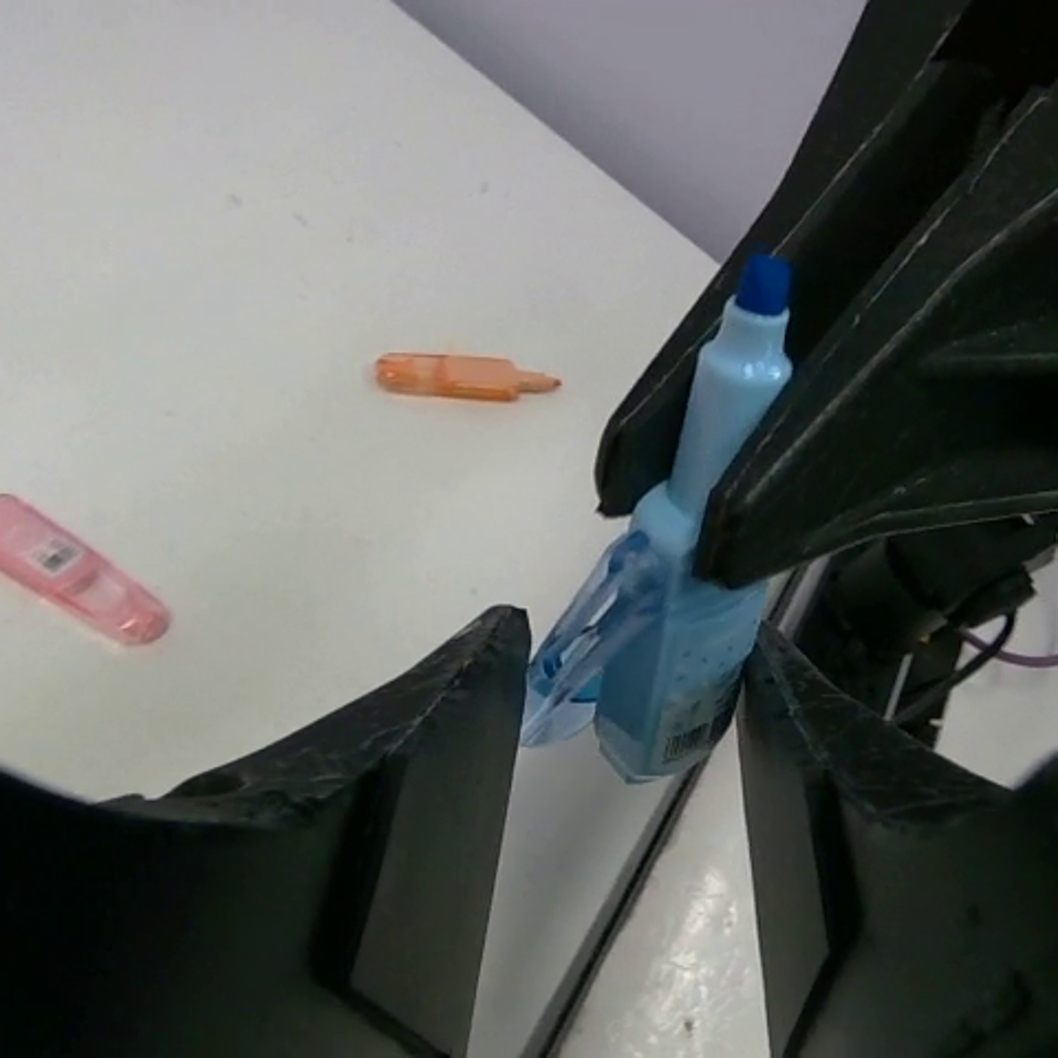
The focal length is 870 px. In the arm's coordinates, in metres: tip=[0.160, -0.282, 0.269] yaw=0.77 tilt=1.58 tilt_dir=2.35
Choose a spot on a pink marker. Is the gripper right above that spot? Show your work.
Pink marker: pixel (3, 530)
Going straight down, the gripper lands at: (626, 633)
Error right in the image ≈ -0.167 m
Error up in the image ≈ 0.134 m
Image right, in the arm's axes = (cos(yaw), sin(yaw)) = (cos(0.77), sin(0.77)) = (0.718, 0.696)
Image up, in the arm's axes = (-sin(yaw), cos(yaw)) = (-0.696, 0.718)
Move = error right × image right + error up × image up = -0.167 × (0.718, 0.696) + 0.134 × (-0.696, 0.718) = (-0.213, -0.020) m
New position = tip + move = (0.160, -0.282) + (-0.213, -0.020) = (-0.053, -0.302) m
Length of the move = √((-0.213)² + (-0.020)²) = 0.214 m
Lined up (within 0.02 m)? 0.214 ≥ 0.02, so no
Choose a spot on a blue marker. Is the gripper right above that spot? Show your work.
Blue marker: pixel (668, 638)
Going straight down, the gripper lands at: (626, 633)
Error right in the image ≈ -0.007 m, ignoring height (the point only appears right of the landing spot because of the viewpoint)
Error up in the image ≈ -0.021 m
Image right, in the arm's axes = (cos(yaw), sin(yaw)) = (cos(0.77), sin(0.77)) = (0.718, 0.696)
Image up, in the arm's axes = (-sin(yaw), cos(yaw)) = (-0.696, 0.718)
Move = error right × image right + error up × image up = -0.007 × (0.718, 0.696) + (-0.021) × (-0.696, 0.718) = (0.010, -0.020) m
New position = tip + move = (0.160, -0.282) + (0.010, -0.020) = (0.170, -0.302) m
Length of the move = √(0.010² + (-0.020)²) = 0.022 m
Lined up (within 0.02 m)? 0.022 ≥ 0.02, so no
